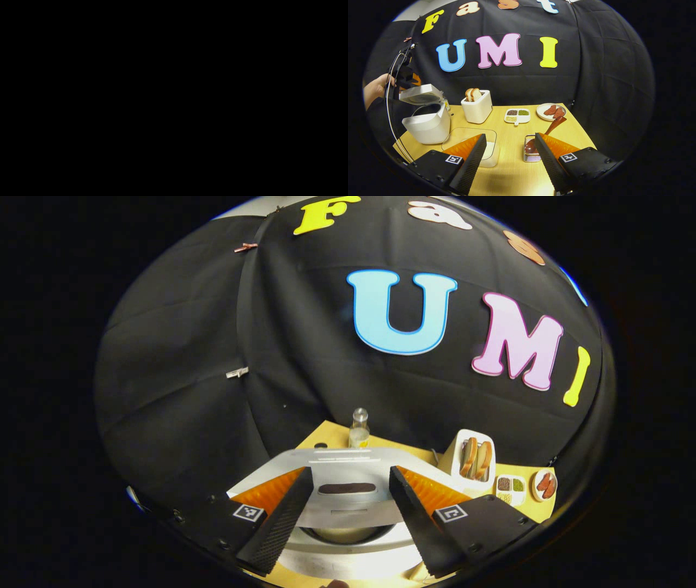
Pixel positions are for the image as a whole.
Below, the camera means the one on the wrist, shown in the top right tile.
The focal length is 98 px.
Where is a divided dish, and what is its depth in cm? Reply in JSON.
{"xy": [517, 116], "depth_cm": 60.1}
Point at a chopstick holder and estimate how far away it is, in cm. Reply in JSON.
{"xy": [529, 155], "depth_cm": 25.8}
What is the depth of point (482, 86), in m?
0.814
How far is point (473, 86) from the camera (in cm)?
81.1
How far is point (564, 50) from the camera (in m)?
0.727
